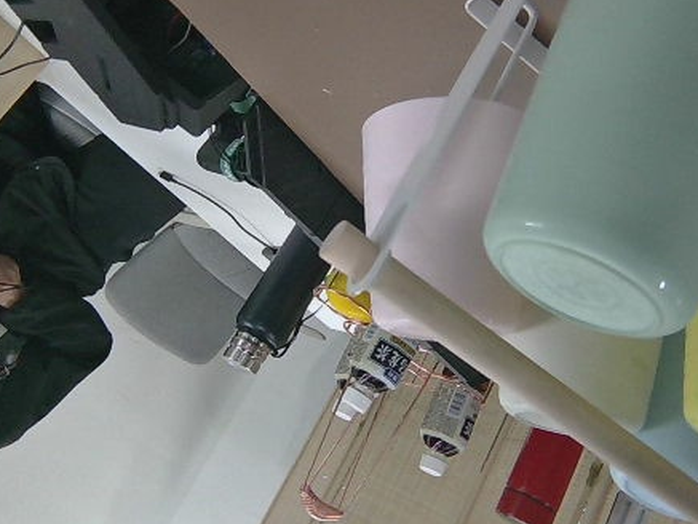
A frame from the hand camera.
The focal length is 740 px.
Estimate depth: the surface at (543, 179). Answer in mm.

183 millimetres

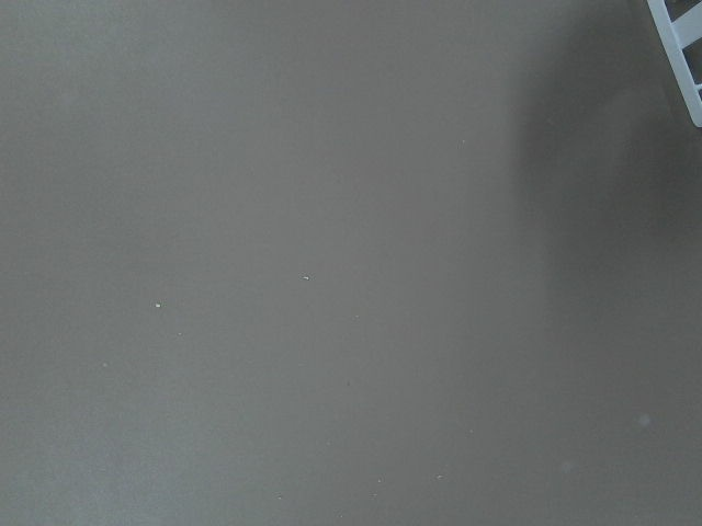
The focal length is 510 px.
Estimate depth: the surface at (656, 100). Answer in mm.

369 millimetres

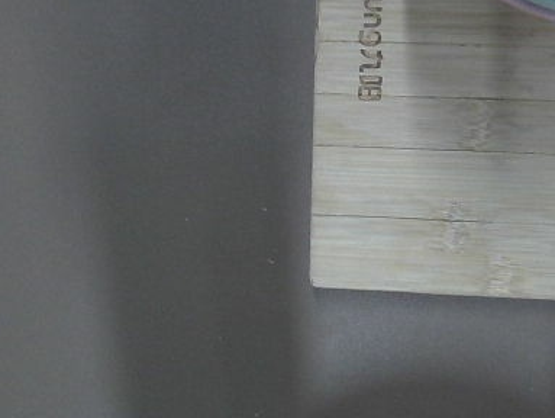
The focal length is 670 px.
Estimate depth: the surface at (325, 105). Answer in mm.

288 millimetres

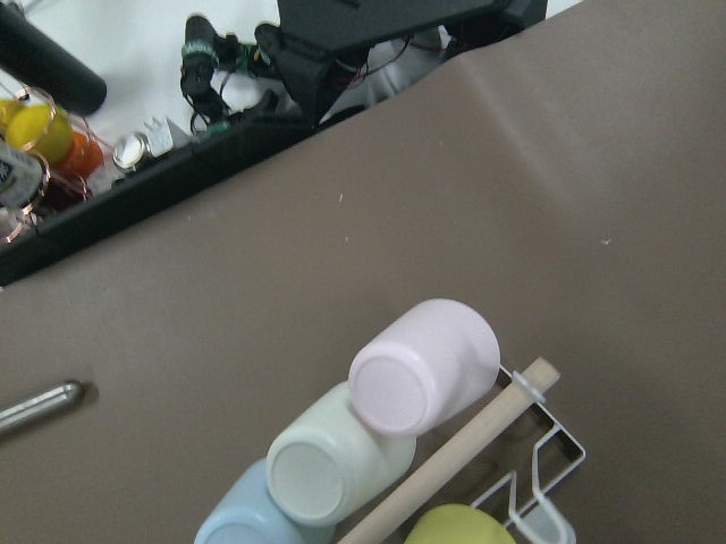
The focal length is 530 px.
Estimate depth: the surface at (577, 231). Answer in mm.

436 millimetres

